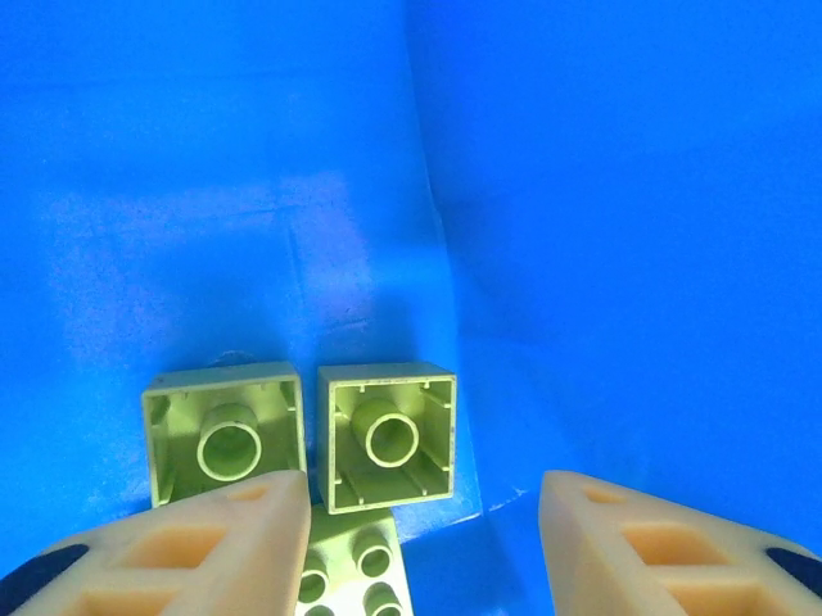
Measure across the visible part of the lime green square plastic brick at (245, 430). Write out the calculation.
Actual size ≈ 3.0 cm
Edge pixels: (147, 440), (302, 425)
Apparent size = sqrt((302 - 147)^2 + (440 - 425)^2) = 156 px
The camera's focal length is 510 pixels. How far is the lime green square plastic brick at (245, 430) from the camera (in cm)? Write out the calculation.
Depth = focal length * actual size / apparent size = 510 * 3.0 / 156 = 9.8 cm
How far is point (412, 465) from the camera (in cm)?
12.9
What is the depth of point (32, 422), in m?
0.113
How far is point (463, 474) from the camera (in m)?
0.150
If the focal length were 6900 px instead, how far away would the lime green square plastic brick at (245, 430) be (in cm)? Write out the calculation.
Depth = focal length * actual size / apparent size = 6900 * 3.0 / 156 = 132.7 cm
